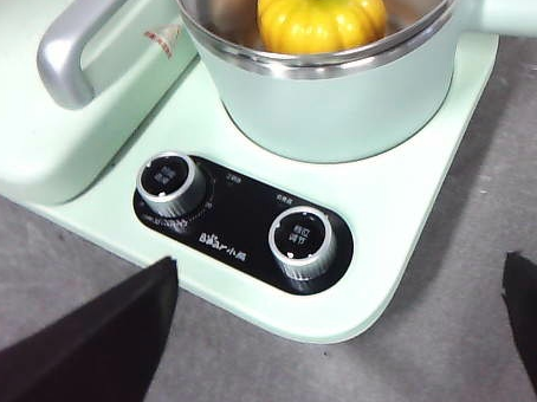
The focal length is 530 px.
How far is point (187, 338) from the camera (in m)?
0.321
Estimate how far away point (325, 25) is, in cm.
30.6
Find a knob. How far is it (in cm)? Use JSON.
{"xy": [172, 187], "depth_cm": 29.1}
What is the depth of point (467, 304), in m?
0.316
